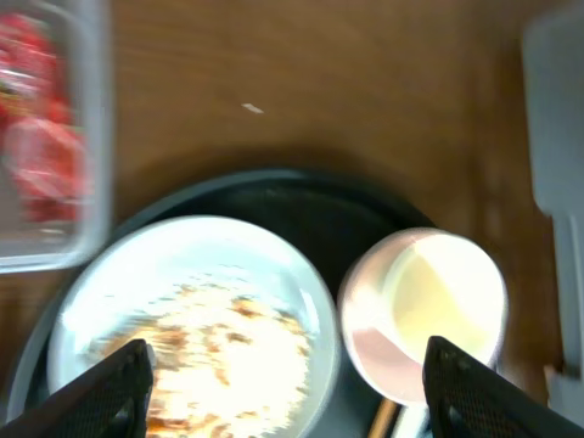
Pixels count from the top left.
In terms of distance to the camera, between the spot at (346, 393) and the spot at (24, 206) the larger belongs to the spot at (346, 393).
In terms of distance to the camera, between the spot at (207, 385) and the spot at (521, 354) the larger belongs to the spot at (521, 354).
In terms of distance to the camera, between the spot at (385, 86) and the spot at (359, 326) the larger belongs to the spot at (385, 86).
